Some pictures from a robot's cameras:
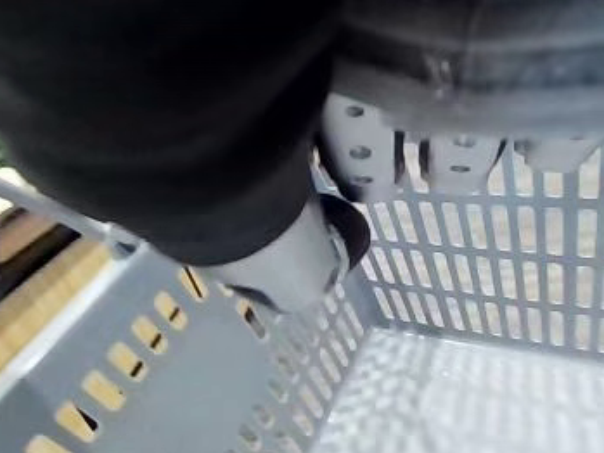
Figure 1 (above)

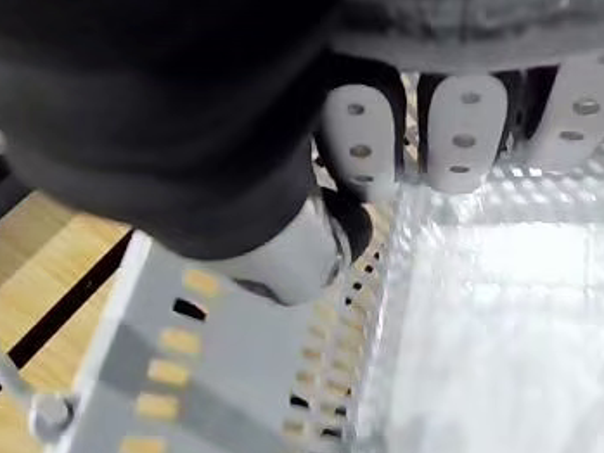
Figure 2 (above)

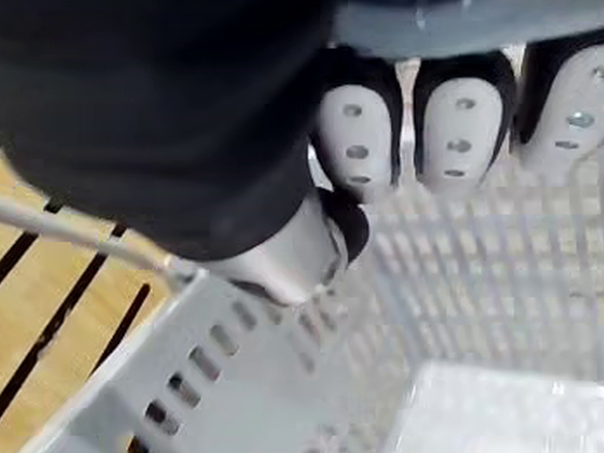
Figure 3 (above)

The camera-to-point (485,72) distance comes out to 80 mm.
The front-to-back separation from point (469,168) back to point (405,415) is 269 mm.
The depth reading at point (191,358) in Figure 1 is 255 mm.
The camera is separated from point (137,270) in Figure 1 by 230 mm.
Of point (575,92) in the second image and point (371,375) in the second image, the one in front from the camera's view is point (575,92) in the second image.
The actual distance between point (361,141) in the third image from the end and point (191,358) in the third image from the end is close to 187 mm.
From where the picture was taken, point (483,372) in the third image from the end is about 339 mm away.
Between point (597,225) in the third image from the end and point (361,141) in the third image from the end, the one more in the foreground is point (361,141) in the third image from the end.
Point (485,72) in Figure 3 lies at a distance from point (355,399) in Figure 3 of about 290 mm.
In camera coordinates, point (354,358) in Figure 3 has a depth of 334 mm.
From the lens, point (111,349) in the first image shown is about 222 mm away.
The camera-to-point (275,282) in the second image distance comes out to 103 mm.
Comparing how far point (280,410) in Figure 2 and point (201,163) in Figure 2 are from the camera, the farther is point (280,410) in Figure 2.
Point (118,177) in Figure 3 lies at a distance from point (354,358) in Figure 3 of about 286 mm.
